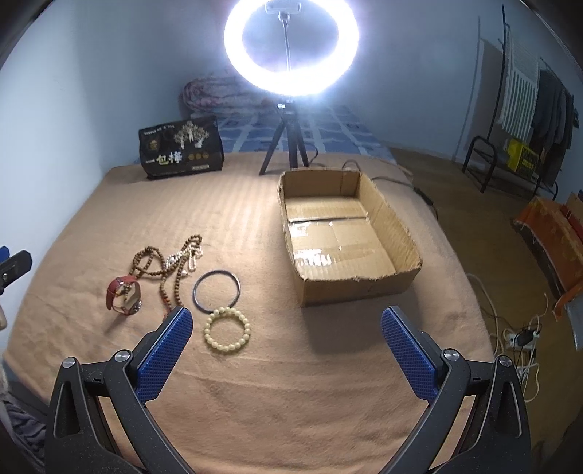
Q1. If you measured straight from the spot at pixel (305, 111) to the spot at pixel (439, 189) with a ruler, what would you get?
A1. 97.4 centimetres

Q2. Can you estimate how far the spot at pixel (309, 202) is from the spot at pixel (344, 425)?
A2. 38.1 centimetres

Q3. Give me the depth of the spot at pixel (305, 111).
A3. 110.4 centimetres

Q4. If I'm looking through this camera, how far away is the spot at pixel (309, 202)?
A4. 43.8 centimetres

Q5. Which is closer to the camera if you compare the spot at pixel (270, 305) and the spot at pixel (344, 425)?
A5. the spot at pixel (344, 425)

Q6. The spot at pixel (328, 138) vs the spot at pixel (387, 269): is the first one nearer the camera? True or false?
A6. false

